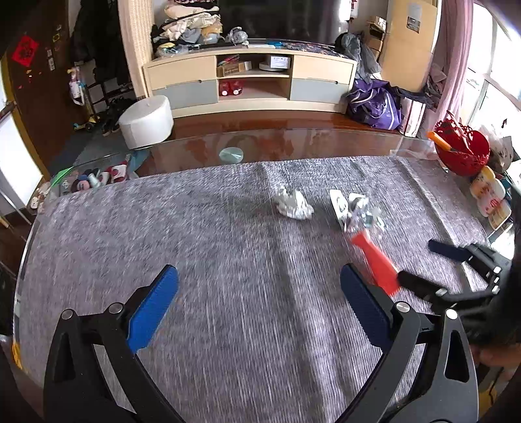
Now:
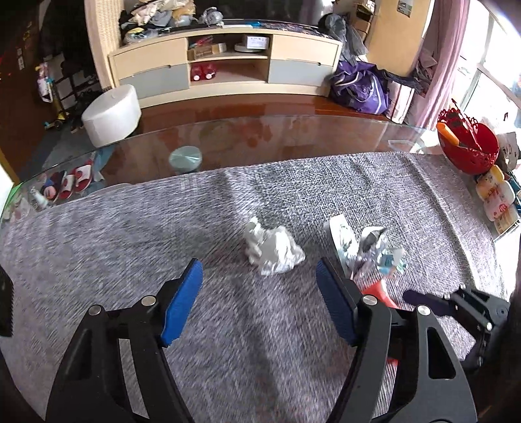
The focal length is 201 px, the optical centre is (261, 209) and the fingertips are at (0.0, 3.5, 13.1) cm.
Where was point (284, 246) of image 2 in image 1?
[301, 200]
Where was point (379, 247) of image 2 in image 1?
[362, 207]
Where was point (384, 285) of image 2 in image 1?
[367, 234]
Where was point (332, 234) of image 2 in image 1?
[332, 201]
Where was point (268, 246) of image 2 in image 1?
[291, 199]
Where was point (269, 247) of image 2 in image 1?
[292, 199]
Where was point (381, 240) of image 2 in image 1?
[363, 202]
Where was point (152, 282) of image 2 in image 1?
[211, 227]
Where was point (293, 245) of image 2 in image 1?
[306, 203]
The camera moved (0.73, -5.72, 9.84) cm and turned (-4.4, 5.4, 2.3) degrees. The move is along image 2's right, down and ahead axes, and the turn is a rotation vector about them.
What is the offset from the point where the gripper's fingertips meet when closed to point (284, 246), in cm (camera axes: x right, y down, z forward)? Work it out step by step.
In image 1: (301, 200)
Lens distortion: small
Without the rotation = (301, 200) rotated by (4.4, -5.4, -2.3) degrees = (281, 183)
Disparity in y = 183 - 246 = -63 px
Pixels from centre = 183 - 209 = -26 px
Depth = (focal length * move down - pixels from centre * move ahead) / disparity = (201 * (-5.72) - (-26) * 9.84) / (-63) = (-1149.72 - (-255.84)) / (-63) = -893.88 / (-63) = 14.2 cm
Right of the camera = (x - centre x) * depth / focal length = (284 - 261) * 14.2 / 201 = 1.6 cm
Down from the camera = (y - centre y) * depth / focal length = (246 - 209) * 14.2 / 201 = 2.6 cm
Offset = (right, down, depth) - fingertips = (1.6, 2.6, 14.2) - (0.0, 3.5, 13.1) = (1.6, -0.9, 1.1) cm
Would the fingertips close on that exact spot? maybe
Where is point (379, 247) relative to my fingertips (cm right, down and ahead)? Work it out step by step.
In image 1: (362, 207)
Lens distortion: too large to triangulate
Depth ~ 14.1 cm
Right of the camera ~ 9.6 cm
Down from the camera ~ 3.1 cm
Offset = (right, down, depth) - fingertips = (9.6, 3.1, 14.1) - (0.0, 3.5, 13.1) = (9.6, -0.4, 1.0) cm
Would the fingertips close on that exact spot? no
